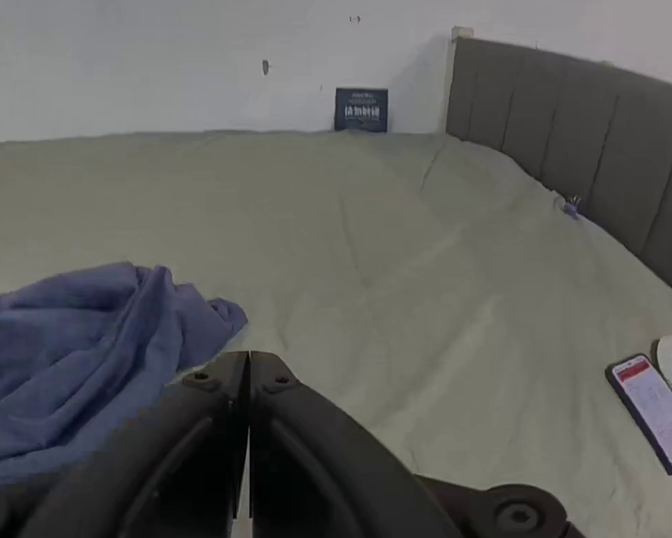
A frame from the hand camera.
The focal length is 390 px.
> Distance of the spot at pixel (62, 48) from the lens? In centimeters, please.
80.5
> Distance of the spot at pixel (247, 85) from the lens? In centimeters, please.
103.2
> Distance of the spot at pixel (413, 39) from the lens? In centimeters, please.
107.8
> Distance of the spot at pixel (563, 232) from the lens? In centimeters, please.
61.9
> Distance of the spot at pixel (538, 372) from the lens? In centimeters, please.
40.5
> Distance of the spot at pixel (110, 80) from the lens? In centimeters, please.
90.5
